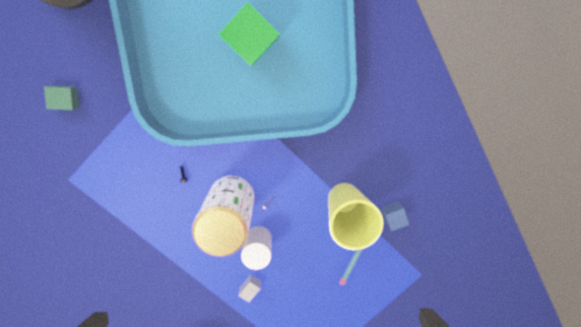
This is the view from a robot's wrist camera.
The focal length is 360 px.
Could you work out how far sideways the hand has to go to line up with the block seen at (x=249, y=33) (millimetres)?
43 millimetres to the left

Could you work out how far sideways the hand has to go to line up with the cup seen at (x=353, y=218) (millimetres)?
98 millimetres to the right

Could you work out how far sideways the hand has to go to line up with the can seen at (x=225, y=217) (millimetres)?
71 millimetres to the left

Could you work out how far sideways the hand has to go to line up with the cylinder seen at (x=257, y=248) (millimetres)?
42 millimetres to the left

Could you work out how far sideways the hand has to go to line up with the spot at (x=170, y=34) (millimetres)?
153 millimetres to the left

